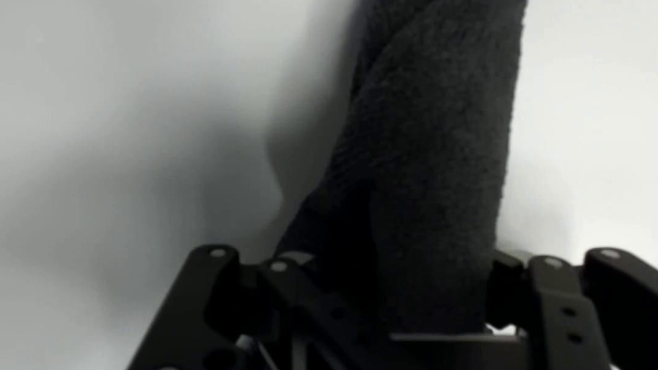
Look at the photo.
<question>How do point (121, 212) and point (432, 19) compare, which is closer to the camera?
(a) point (121, 212)
(b) point (432, 19)</question>
<answer>(b)</answer>
<question>How much farther away does point (628, 124) sit than point (341, 140)?
(a) 5 cm
(b) 3 cm
(c) 12 cm
(d) 8 cm</question>
<answer>(b)</answer>
<question>How much distance separates the camera from point (638, 10)?
(a) 10 cm
(b) 16 cm</question>
<answer>(b)</answer>
<question>Please report the distance between the lens and point (339, 154).
(a) 22 cm
(b) 14 cm</question>
<answer>(b)</answer>
<question>Report the depth value at point (191, 74).
(a) 16 cm
(b) 8 cm</question>
<answer>(a)</answer>
